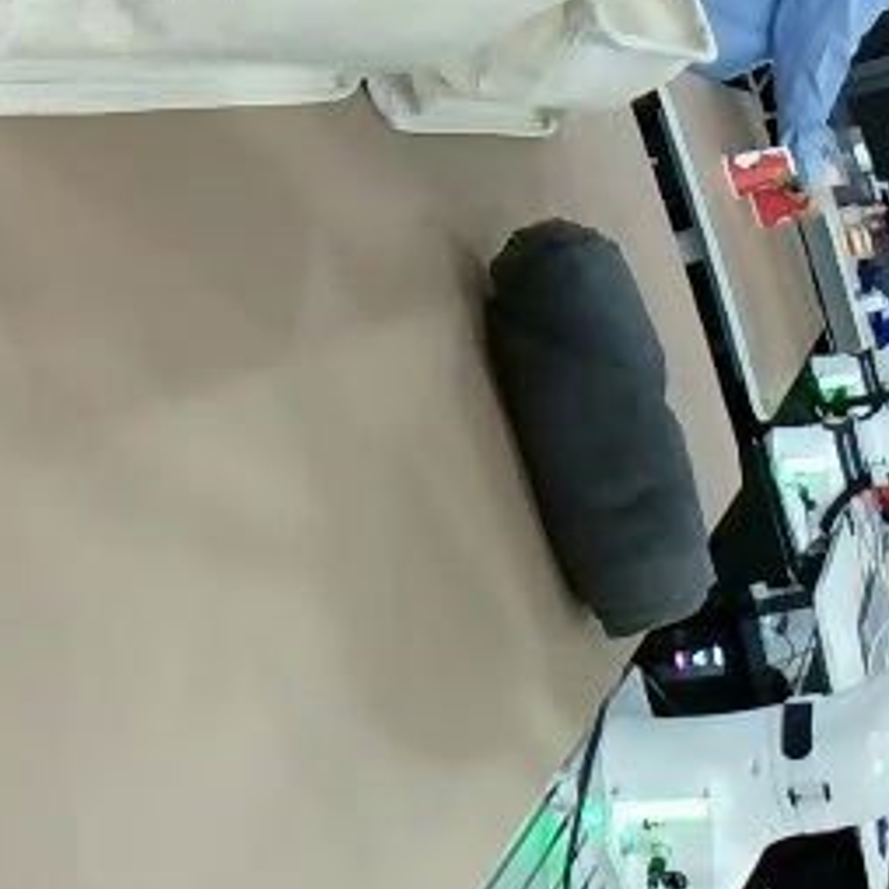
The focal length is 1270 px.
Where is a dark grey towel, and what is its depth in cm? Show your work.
Location: (579, 362)
Endpoints: (533, 230), (664, 622)
Size in the image = √((664 − 533)² + (622 − 230)²) = 413 px
Real size ≈ 20.9 cm
Distance = focal length × real size ÷ size in the image = 1270 × 20.9 ÷ 413 = 64.3 cm
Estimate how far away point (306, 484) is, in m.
0.449
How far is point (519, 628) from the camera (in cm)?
59.4
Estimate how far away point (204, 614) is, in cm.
38.2
